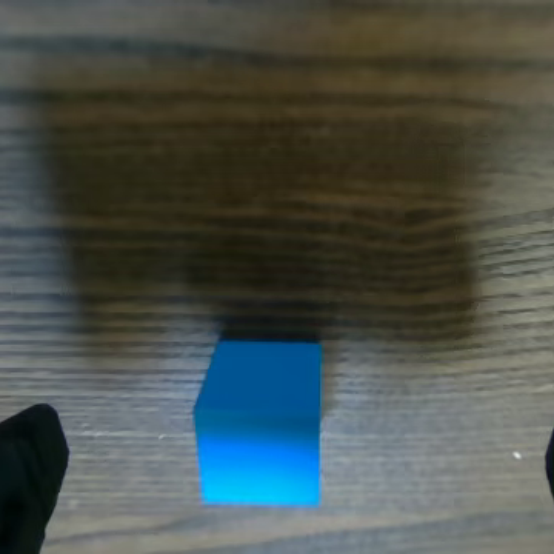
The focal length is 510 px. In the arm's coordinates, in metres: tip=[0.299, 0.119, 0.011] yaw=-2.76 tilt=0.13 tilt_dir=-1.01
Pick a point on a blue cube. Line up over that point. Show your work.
Blue cube: at (260, 423)
Where the gripper would land: (305, 432)
Offset right in the image: about -0.008 m
Offset up in the image: about 0.001 m
Image right, in the arm's axes = (cos(yaw), sin(yaw)) = (cos(-2.76), sin(-2.76)) = (-0.928, -0.372)
Image up, in the arm's axes = (-sin(yaw), cos(yaw)) = (0.372, -0.928)
Move = offset right * image right + offset up * image up = -0.008 * (-0.928, -0.372) + 0.001 * (0.372, -0.928) = (0.008, 0.002) m
Goal = tip + move = (0.299, 0.119) + (0.008, 0.002) = (0.307, 0.121) m
Length of the move = sqrt(0.008^2 + 0.002^2) = 0.008 m
Lined up before the move (within 0.02 m)? 0.008 < 0.02, so yes
